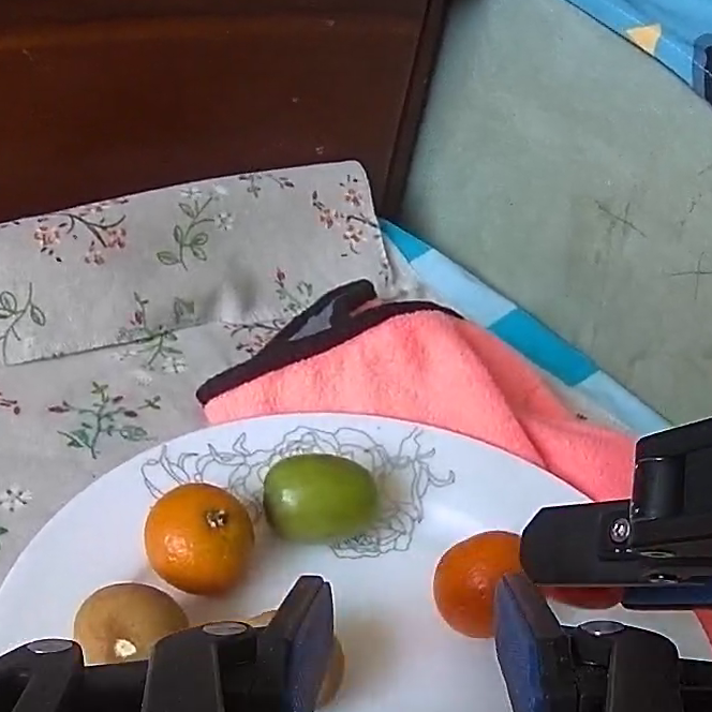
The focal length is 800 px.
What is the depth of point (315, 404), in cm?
27.8
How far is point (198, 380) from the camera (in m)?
0.313
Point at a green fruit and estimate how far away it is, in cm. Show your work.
Pixel: (312, 494)
Opposite edges: (264, 498), (377, 498)
Span in pixels = 377 - 264 = 113 px
Physical span: about 3.3 cm
Depth = focal length * physical span / span in pixels = 800 * 3.3 / 113 = 23.4 cm
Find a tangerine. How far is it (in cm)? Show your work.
Pixel: (199, 533)
Opposite edges: (144, 526), (250, 550)
Span in pixels = sqrt((250 - 144)^2 + (550 - 526)^2) = 109 px
Physical span: about 3.0 cm
Depth = focal length * physical span / span in pixels = 800 * 3.0 / 109 = 22.0 cm
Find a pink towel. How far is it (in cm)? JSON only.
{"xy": [354, 354], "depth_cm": 28.6}
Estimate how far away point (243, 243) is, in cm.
36.5
